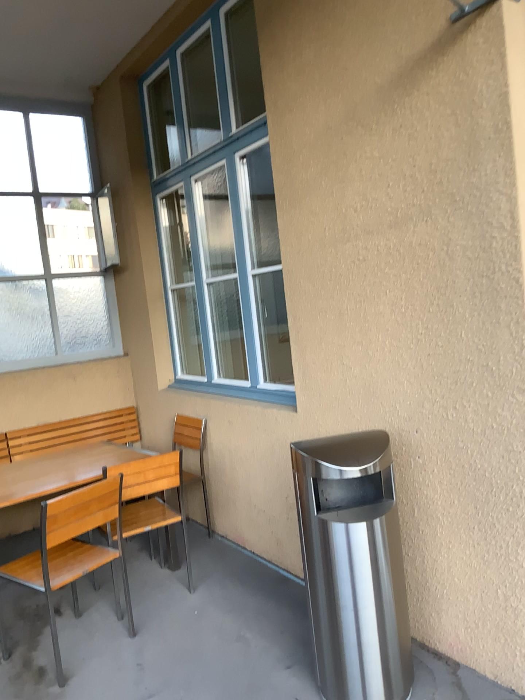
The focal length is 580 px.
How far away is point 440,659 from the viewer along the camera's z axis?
2.55m

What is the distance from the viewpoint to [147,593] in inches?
134

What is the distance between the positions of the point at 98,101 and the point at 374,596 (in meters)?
4.47

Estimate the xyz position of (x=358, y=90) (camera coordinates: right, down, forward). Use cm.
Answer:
(42, -110, 253)

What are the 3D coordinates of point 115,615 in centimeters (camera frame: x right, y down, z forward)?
(-80, 149, 316)

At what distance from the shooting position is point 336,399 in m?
2.92

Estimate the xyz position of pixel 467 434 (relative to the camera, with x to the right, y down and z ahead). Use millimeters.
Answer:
(812, 364, 2289)

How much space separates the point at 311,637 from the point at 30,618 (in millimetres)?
1760

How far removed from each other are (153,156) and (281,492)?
9.48 ft

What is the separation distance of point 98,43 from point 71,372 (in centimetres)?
254

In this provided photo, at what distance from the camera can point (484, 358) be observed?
2.19m

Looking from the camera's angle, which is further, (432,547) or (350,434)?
(432,547)

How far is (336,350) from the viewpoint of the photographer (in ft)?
9.44

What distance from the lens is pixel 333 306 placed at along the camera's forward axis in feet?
9.36

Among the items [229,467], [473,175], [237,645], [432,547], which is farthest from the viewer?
[229,467]

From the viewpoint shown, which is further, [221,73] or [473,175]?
[221,73]

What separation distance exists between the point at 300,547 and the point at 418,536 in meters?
0.61

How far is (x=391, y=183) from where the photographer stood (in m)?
2.45

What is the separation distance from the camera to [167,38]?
13.4 feet

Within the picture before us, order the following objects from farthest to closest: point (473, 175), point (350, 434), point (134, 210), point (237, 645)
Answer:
point (134, 210) > point (237, 645) > point (350, 434) > point (473, 175)

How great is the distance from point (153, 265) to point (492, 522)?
10.9 feet

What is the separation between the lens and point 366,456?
7.18 feet

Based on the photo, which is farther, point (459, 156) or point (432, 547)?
point (432, 547)
